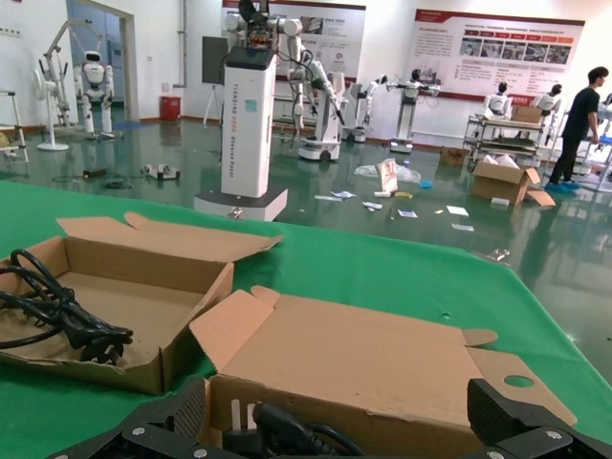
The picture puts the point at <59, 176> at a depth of 3.70 meters.
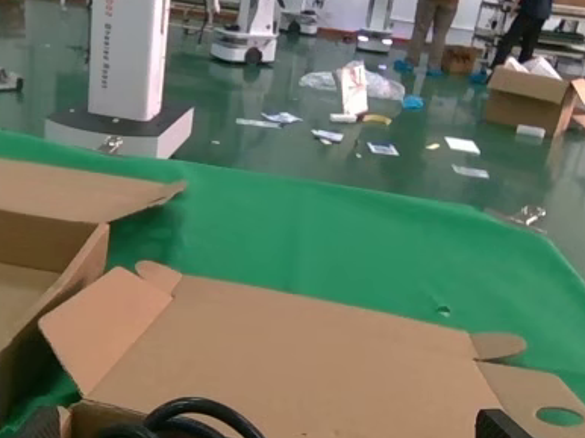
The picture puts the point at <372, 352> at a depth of 0.43 meters.
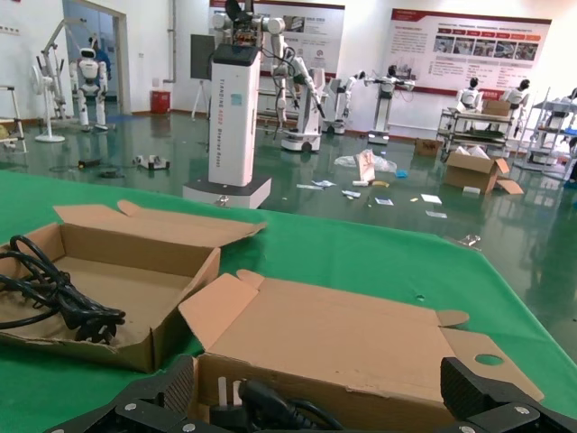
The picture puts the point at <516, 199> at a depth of 4.29 meters.
